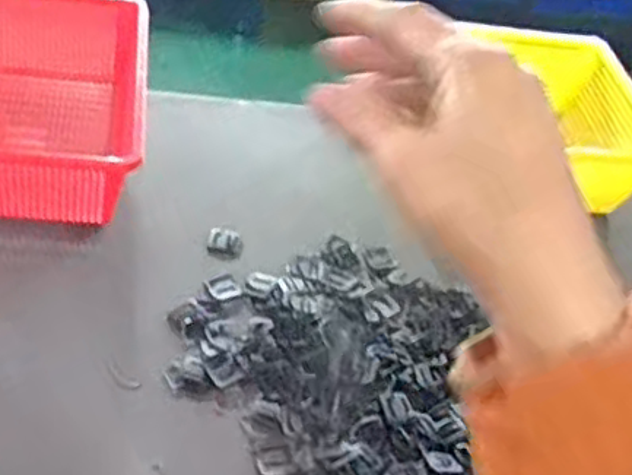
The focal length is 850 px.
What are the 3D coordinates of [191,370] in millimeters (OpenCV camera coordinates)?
(-139, 147, 934)

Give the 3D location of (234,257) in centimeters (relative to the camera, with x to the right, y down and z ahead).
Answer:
(-10.5, 2.6, 107.9)

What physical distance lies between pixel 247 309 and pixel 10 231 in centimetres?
33.3

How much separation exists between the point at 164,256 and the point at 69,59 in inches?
16.66

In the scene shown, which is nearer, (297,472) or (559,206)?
(559,206)

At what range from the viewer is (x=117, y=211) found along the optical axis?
1103 millimetres

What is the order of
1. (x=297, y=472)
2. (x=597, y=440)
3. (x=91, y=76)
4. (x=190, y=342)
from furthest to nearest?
(x=91, y=76), (x=190, y=342), (x=297, y=472), (x=597, y=440)

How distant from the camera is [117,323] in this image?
3.149 feet

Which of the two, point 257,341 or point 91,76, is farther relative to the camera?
point 91,76

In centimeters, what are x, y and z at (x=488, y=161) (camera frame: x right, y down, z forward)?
(5.4, -2.4, 27.9)

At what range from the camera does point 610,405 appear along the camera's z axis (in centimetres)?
27.6

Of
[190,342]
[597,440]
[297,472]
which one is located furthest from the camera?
[190,342]

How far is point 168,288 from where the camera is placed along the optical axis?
100.5 centimetres

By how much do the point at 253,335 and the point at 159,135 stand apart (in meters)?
0.432

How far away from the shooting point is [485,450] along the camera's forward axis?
29.5 cm

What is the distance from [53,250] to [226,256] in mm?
226

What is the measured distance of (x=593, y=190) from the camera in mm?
1315

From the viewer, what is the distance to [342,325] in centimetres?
99.1

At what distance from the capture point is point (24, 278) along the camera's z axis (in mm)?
1060

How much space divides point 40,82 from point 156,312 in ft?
1.596

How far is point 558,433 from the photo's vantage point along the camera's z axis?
27.8 cm

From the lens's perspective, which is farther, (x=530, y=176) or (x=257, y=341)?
(x=257, y=341)

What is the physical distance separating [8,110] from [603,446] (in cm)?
110.3
